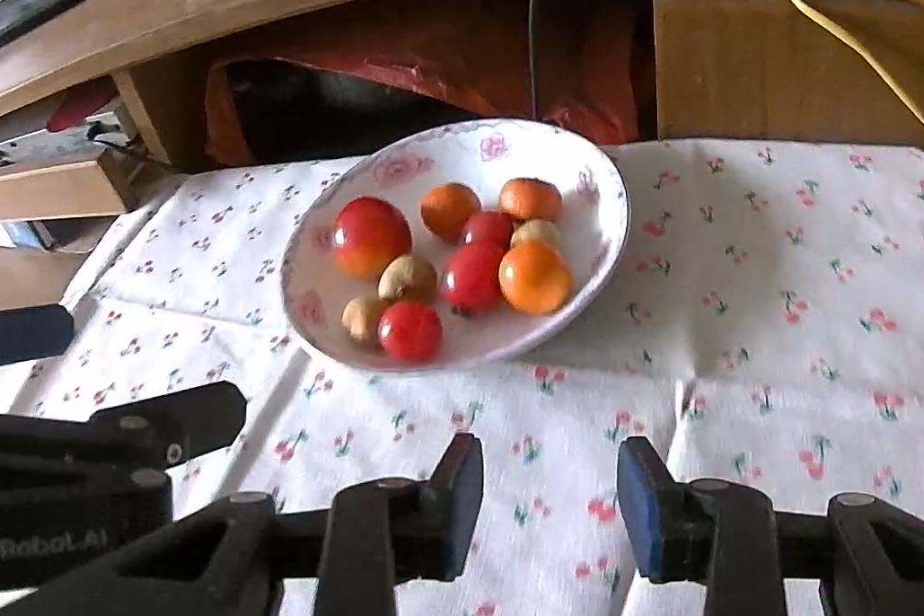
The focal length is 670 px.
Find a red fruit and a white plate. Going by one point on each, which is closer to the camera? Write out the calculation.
Red fruit: pixel (409, 331), depth ~ 28.2 cm
White plate: pixel (484, 153), depth ~ 37.9 cm
Depths: 28.2 < 37.9
Closer to the camera: red fruit
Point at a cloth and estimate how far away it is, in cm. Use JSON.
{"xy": [788, 323], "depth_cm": 28.9}
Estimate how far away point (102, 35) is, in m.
0.396
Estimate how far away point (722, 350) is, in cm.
28.6
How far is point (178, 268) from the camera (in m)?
0.396
